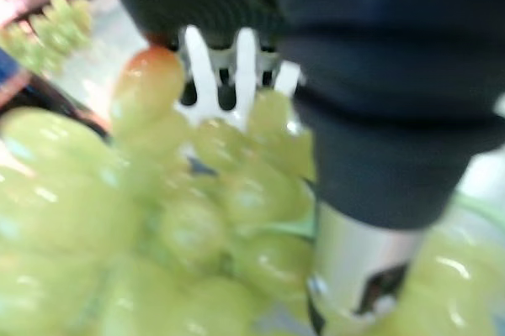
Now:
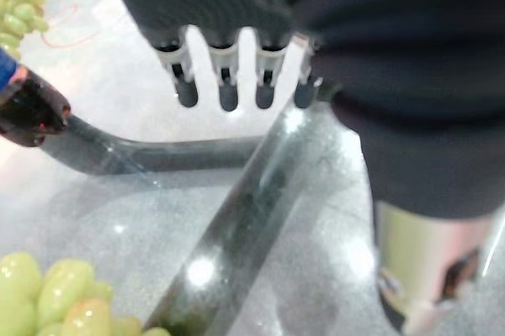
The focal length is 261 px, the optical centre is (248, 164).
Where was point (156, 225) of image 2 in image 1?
hidden
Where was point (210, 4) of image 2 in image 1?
on the gripper
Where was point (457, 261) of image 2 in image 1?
on the gripper
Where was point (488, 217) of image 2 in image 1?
on the gripper
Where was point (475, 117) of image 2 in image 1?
on the gripper
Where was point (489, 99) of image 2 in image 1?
on the gripper
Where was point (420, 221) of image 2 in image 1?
on the gripper
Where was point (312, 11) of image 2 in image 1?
on the gripper
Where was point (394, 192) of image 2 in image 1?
on the gripper
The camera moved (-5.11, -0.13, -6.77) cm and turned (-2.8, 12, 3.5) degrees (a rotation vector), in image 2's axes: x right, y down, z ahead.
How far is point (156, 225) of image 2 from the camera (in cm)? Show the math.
Match in image 1: hidden, so can't triangulate
Depth ≈ 20.7 cm
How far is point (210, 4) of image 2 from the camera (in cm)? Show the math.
Match in image 1: it moves with the camera, so can't triangulate
Depth ≈ 7.2 cm
